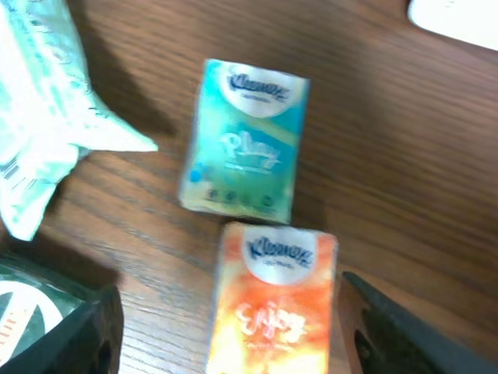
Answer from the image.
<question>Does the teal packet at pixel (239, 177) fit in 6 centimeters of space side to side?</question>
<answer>yes</answer>
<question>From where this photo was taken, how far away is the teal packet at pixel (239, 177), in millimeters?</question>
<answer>153 millimeters</answer>
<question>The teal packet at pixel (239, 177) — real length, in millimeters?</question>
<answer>72 millimeters</answer>
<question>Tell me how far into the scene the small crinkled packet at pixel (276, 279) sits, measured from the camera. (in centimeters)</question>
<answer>14.4 centimeters</answer>
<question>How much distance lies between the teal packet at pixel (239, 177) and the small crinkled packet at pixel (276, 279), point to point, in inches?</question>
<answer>1.9 inches</answer>
